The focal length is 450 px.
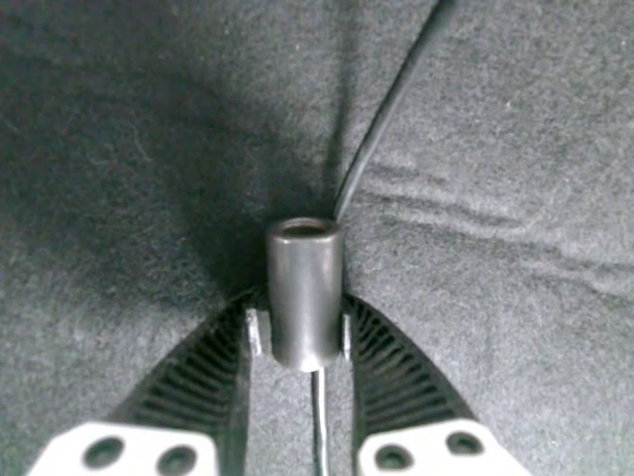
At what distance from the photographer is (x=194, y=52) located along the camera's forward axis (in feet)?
0.380

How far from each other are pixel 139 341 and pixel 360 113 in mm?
88

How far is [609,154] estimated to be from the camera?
0.135 m

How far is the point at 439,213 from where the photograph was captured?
13.2cm

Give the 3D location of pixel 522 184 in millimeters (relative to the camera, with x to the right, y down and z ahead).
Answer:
(62, -14, 133)

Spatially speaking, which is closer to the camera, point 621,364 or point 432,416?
point 432,416

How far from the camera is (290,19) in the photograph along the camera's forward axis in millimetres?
117

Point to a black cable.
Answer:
[396, 89]

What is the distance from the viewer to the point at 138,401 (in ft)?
0.275

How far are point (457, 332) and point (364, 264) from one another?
3.7cm

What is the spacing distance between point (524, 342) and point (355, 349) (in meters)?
0.069

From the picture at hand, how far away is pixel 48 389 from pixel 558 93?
167mm

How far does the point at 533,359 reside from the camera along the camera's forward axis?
14.4 centimetres

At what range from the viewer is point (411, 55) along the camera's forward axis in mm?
123

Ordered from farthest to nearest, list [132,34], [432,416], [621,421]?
1. [621,421]
2. [132,34]
3. [432,416]

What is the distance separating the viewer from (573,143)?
5.22 inches

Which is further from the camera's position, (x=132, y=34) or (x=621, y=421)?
(x=621, y=421)

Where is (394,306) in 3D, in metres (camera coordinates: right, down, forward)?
(0.025, 0.023, 0.135)
